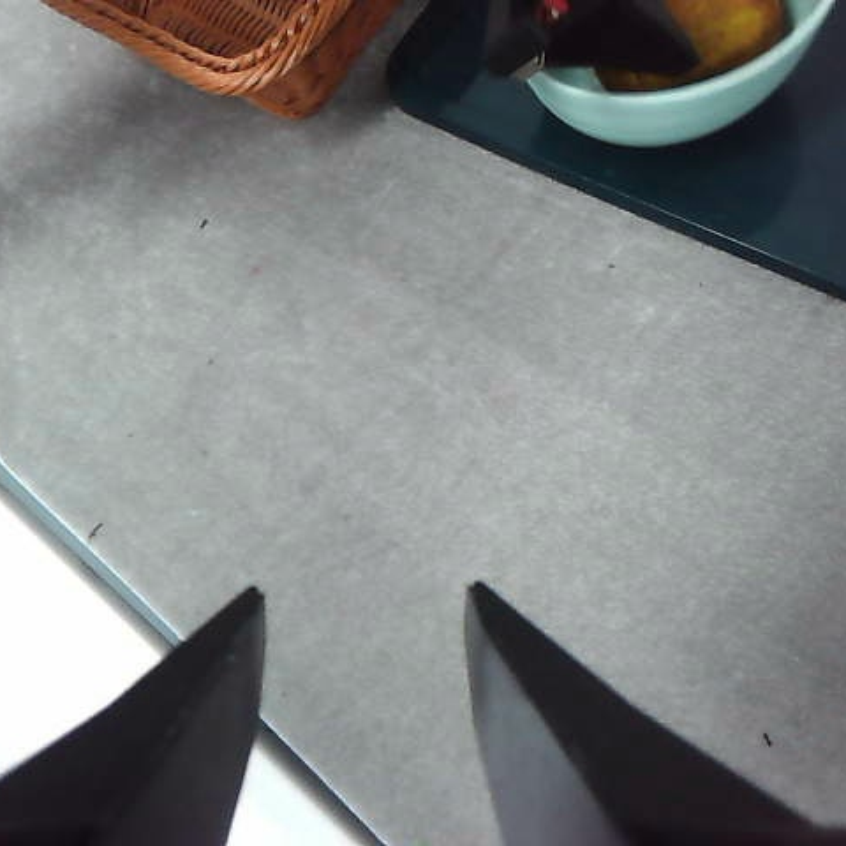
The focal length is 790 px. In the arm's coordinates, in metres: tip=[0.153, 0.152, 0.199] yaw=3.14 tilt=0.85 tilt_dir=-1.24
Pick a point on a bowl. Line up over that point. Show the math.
Bowl: at (665, 115)
Where the gripper would land: (539, 702)
Offset right in the image ≈ 0.068 m
Offset up in the image ≈ 0.190 m
Image right, in the arm's axes = (cos(yaw), sin(yaw)) = (cos(3.14), sin(3.14)) = (-1.000, 0.002)
Image up, in the arm's axes = (-sin(yaw), cos(yaw)) = (-0.002, -1.000)
Move = offset right * image right + offset up * image up = 0.068 * (-1.000, 0.002) + 0.190 * (-0.002, -1.000) = (-0.068, -0.190) m
Goal = tip + move = (0.153, 0.152) + (-0.068, -0.190) = (0.085, -0.038) m
Length of the move = sqrt((-0.068)^2 + (-0.190)^2) = 0.202 m
Lined up before moving (within 0.02 m)? 0.202 >= 0.02, so no
